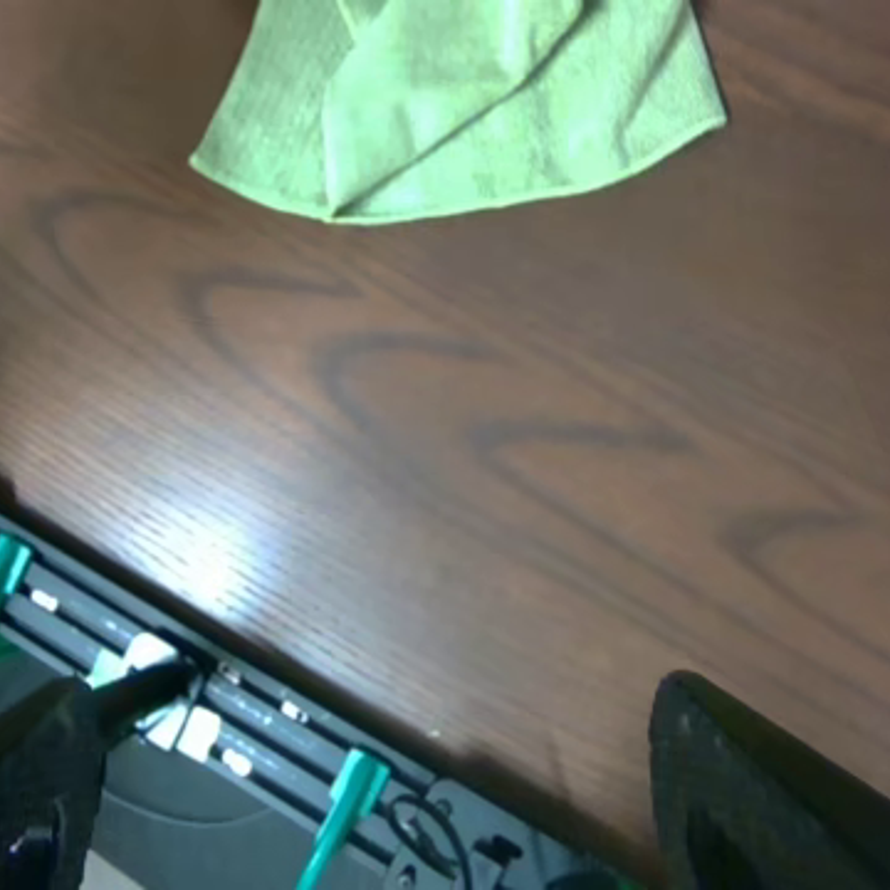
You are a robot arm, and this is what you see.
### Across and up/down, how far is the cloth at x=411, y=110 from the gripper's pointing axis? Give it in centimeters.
Move 2.3 centimeters right and 5.4 centimeters up.

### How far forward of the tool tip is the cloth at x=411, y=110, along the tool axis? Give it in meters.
Approximately 0.404 meters.

